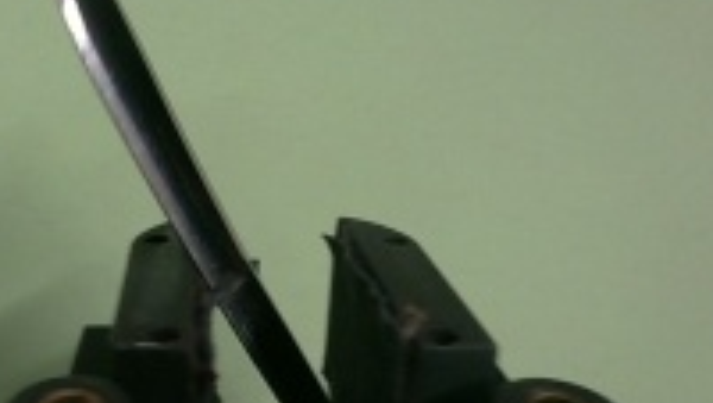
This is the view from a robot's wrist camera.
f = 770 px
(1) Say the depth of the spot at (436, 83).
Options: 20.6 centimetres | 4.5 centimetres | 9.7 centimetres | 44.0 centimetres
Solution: 20.6 centimetres
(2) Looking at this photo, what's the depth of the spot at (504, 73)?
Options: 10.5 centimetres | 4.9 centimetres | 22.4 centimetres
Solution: 22.4 centimetres
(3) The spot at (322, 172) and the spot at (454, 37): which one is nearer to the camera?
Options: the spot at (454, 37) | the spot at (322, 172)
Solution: the spot at (322, 172)
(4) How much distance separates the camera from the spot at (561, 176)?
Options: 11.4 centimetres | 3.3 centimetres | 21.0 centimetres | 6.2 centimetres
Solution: 21.0 centimetres
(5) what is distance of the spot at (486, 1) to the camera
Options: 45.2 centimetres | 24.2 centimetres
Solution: 24.2 centimetres
